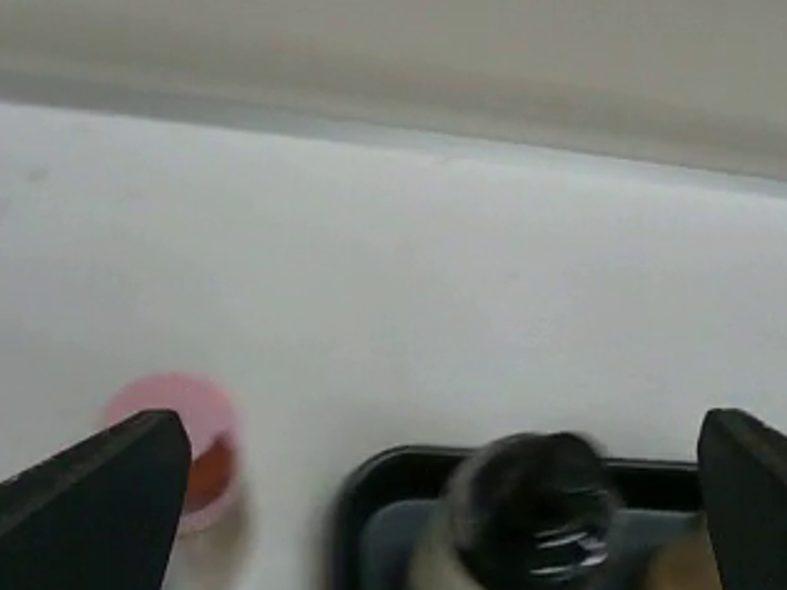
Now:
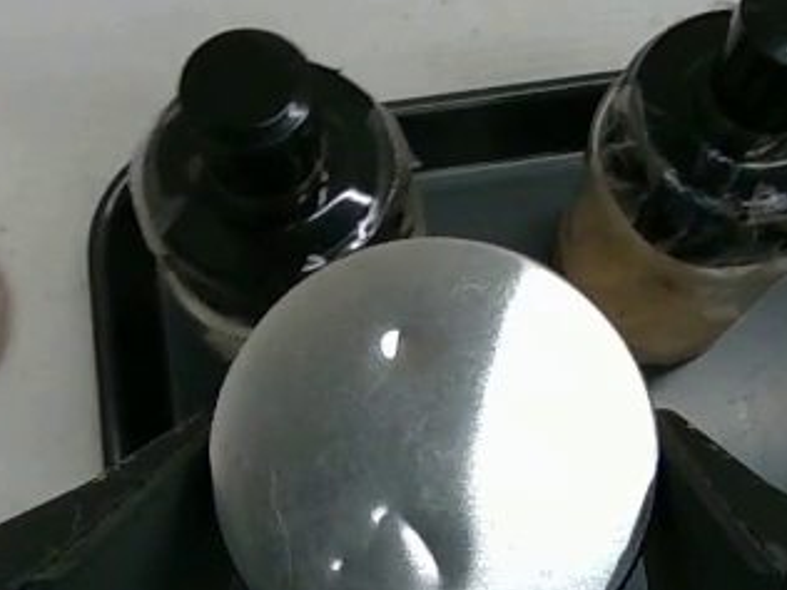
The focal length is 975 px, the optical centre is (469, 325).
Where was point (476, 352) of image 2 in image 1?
out of view
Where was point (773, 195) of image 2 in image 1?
out of view
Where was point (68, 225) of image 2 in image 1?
[305, 491]
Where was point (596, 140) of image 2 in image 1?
hidden
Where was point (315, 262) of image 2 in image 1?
[559, 566]
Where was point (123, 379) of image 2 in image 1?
out of view
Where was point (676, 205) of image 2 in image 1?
hidden
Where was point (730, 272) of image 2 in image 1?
out of view
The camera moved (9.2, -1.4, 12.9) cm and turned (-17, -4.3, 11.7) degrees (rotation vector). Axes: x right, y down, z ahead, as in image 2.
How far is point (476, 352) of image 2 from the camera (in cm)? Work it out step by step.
Match in image 1: out of view, so can't triangulate
Depth ≈ 12.2 cm
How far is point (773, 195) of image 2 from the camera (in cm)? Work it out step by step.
Match in image 1: out of view, so can't triangulate
Depth ≈ 20.8 cm
